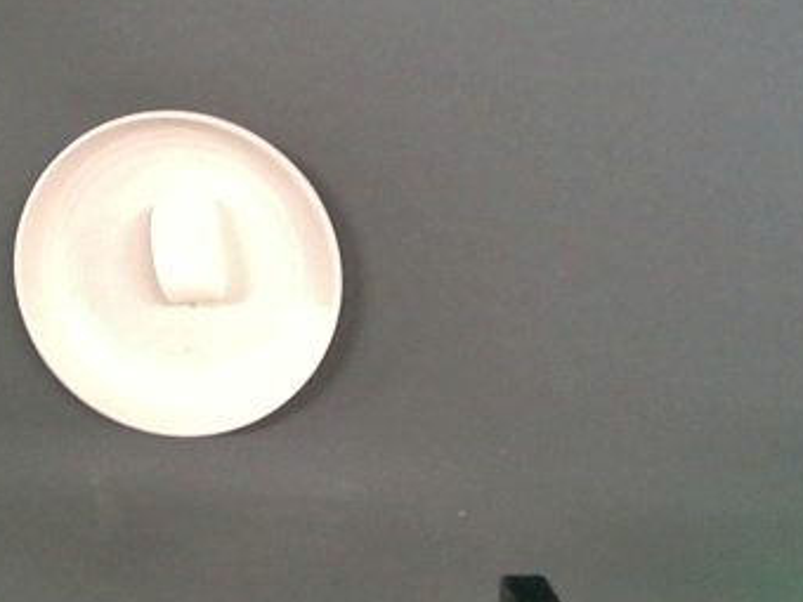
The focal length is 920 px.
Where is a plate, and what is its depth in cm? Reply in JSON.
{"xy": [79, 336], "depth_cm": 56.6}
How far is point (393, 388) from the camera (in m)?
0.564
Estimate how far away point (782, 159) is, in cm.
50.7
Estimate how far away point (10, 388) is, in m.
0.592
